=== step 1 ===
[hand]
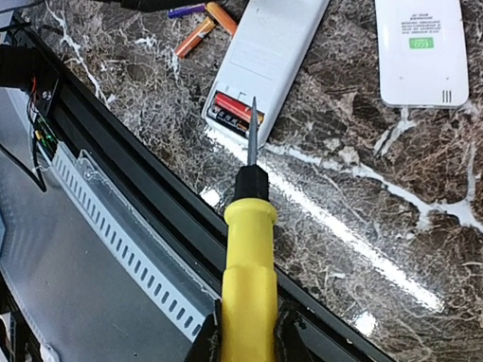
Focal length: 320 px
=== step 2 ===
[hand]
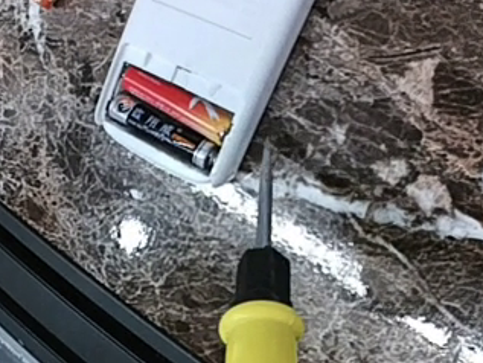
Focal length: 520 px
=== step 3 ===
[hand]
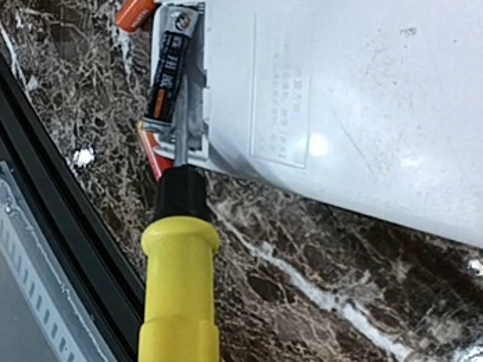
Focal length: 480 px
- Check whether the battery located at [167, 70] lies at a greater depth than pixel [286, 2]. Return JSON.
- {"value": true}
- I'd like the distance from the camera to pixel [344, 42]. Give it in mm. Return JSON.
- {"value_mm": 101}
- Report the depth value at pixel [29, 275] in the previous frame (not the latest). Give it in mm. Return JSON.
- {"value_mm": 217}
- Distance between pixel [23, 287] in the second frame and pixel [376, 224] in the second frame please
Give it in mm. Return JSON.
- {"value_mm": 158}
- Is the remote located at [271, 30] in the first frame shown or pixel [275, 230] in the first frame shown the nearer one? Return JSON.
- {"value": "remote located at [271, 30] in the first frame shown"}
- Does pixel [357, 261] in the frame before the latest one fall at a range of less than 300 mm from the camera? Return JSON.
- {"value": true}
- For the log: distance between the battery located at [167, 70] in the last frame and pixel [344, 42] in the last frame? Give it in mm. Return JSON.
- {"value_mm": 58}
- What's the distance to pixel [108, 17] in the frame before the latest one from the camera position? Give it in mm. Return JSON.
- {"value_mm": 189}
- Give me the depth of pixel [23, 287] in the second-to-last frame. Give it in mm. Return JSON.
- {"value_mm": 220}
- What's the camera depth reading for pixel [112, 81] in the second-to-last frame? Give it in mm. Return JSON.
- {"value_mm": 173}
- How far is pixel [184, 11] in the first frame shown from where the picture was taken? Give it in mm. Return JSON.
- {"value_mm": 252}
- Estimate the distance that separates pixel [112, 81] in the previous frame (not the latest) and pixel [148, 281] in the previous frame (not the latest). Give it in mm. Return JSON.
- {"value_mm": 76}
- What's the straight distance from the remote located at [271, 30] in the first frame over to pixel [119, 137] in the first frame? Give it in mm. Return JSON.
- {"value_mm": 194}
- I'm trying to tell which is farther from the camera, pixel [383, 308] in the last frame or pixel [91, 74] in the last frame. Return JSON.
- {"value": "pixel [91, 74] in the last frame"}
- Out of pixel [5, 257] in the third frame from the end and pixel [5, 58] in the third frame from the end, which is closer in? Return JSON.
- {"value": "pixel [5, 58] in the third frame from the end"}
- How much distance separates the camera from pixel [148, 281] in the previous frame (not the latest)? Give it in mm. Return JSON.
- {"value_mm": 194}
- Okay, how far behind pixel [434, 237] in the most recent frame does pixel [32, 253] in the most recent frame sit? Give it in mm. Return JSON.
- {"value_mm": 158}
